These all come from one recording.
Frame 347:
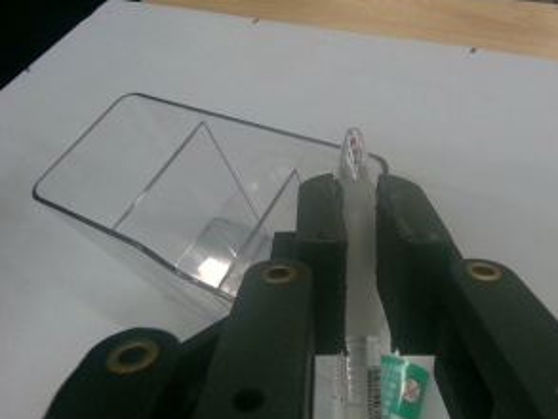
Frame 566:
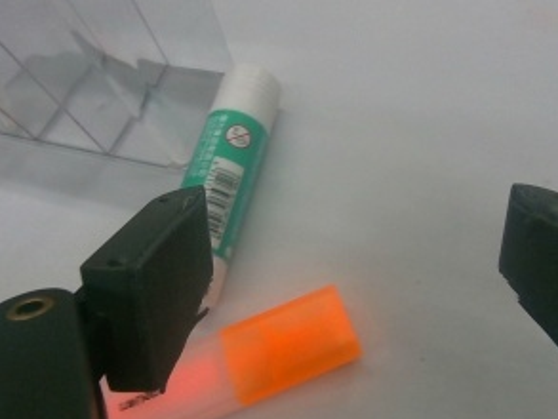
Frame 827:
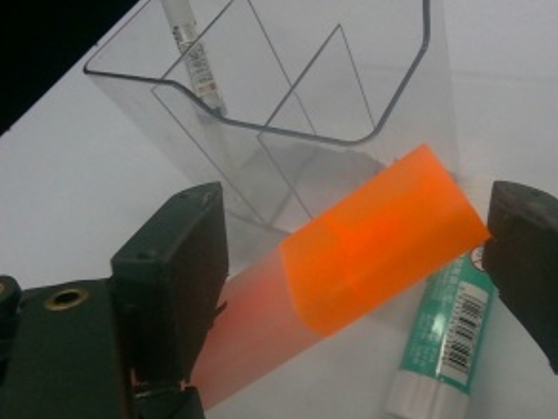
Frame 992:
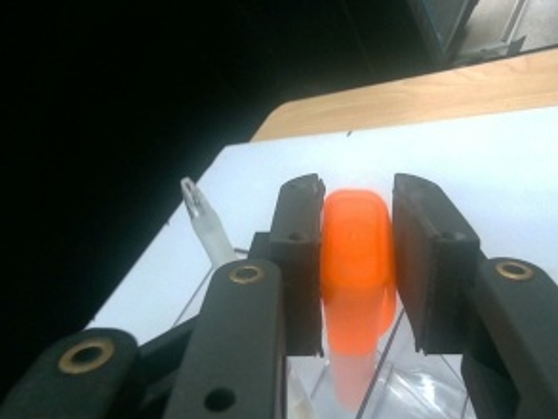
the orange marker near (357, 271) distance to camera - 0.09 m
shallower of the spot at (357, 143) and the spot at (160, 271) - the spot at (357, 143)
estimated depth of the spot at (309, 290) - 0.08 m
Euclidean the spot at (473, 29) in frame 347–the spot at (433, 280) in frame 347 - 0.35 m
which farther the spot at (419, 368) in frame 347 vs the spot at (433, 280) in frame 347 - the spot at (419, 368) in frame 347
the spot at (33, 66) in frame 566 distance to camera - 0.15 m
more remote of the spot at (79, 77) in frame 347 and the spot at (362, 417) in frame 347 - the spot at (79, 77) in frame 347
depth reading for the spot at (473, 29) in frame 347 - 0.34 m
